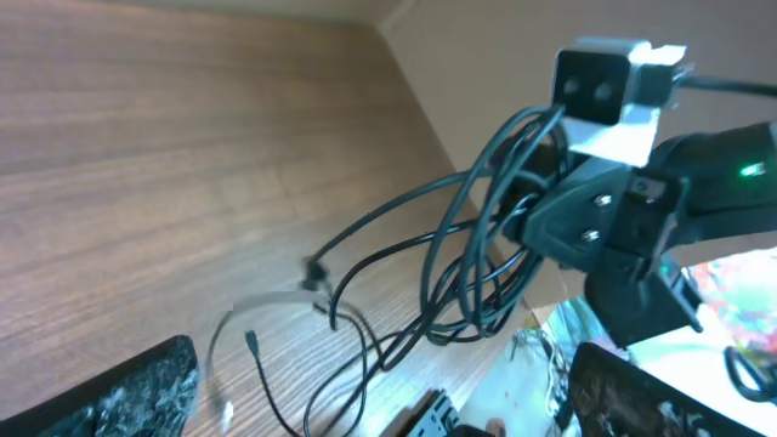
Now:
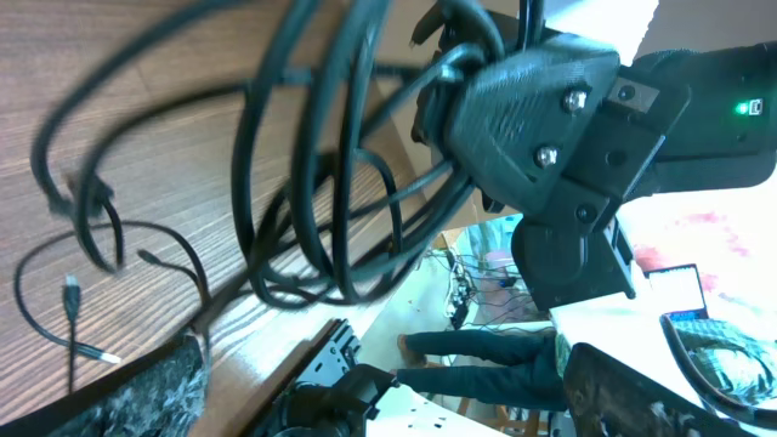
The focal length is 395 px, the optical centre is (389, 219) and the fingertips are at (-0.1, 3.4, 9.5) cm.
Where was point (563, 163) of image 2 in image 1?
[604, 236]
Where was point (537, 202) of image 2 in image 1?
[589, 264]
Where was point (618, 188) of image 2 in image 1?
[646, 250]
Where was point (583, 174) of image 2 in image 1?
[619, 242]
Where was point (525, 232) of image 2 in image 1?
[592, 284]
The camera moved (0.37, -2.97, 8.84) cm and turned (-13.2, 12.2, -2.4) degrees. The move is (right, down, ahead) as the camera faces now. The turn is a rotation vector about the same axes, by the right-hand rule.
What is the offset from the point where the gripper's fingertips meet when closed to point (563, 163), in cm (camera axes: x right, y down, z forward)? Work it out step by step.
Same point in image 1: (604, 236)
Lens distortion: small
Corrected for the turn = (604, 236) rotated by (13.2, -12.2, 2.4) degrees = (508, 153)
Parallax in x = 508 - 563 = -55 px
Pixels from centre = 508 - 389 = 119 px
Depth = (focal length × move right - pixels from centre × move ahead) / parallax = (395 × 0.37 - 119 × 8.84) / (-55) = (146.15 - 1051.96) / (-55) = -905.81 / (-55) = 16.5 cm
Right of the camera = (x - centre x) × depth / focal length = (563 - 389) × 16.5 / 395 = 7.3 cm
Down from the camera = (y - centre y) × depth / focal length = (163 - 219) × 16.5 / 395 = -2.3 cm
From the fingertips = (right, down, depth) - fingertips = (7.3, -2.3, 16.5) - (-0.1, 3.4, 9.5) = (7.4, -5.7, 7.0) cm
Between the fingers? no
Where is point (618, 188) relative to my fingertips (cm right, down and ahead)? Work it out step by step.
Same point in image 1: (646, 250)
Lens distortion: small
Corrected for the turn = (646, 250) rotated by (13.2, -12.2, 2.4) degrees = (541, 168)
Parallax in x = 541 - 618 = -77 px
Pixels from centre = 541 - 389 = 152 px
Depth = (focal length × move right - pixels from centre × move ahead) / parallax = (395 × 0.37 - 152 × 8.84) / (-77) = (146.15 - 1343.68) / (-77) = -1197.53 / (-77) = 15.6 cm
Right of the camera = (x - centre x) × depth / focal length = (618 - 389) × 15.6 / 395 = 9.0 cm
Down from the camera = (y - centre y) × depth / focal length = (188 - 219) × 15.6 / 395 = -1.2 cm
From the fingertips = (right, down, depth) - fingertips = (9.0, -1.2, 15.6) - (-0.1, 3.4, 9.5) = (9.1, -4.6, 6.1) cm
Between the fingers? no
